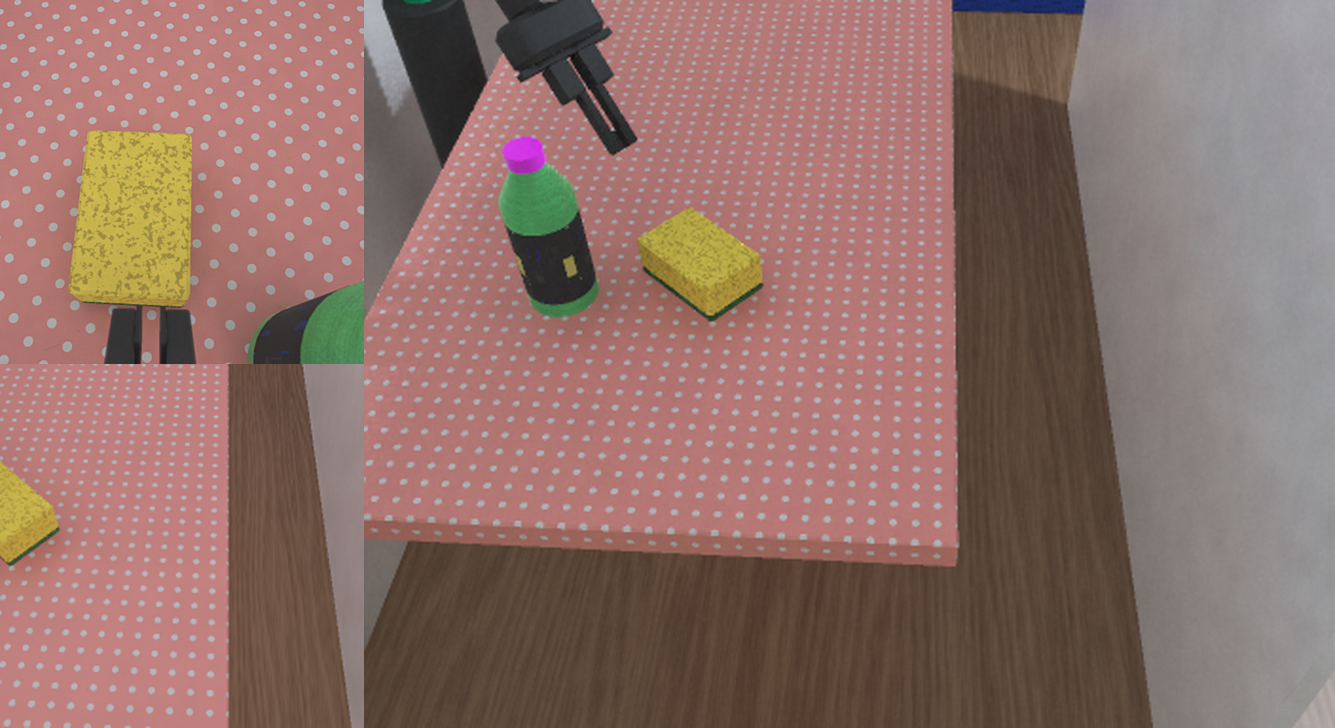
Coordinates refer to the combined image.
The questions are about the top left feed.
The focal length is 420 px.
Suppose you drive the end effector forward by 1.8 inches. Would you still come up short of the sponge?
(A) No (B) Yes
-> B
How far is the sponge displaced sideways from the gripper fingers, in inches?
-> 0.4 inches left
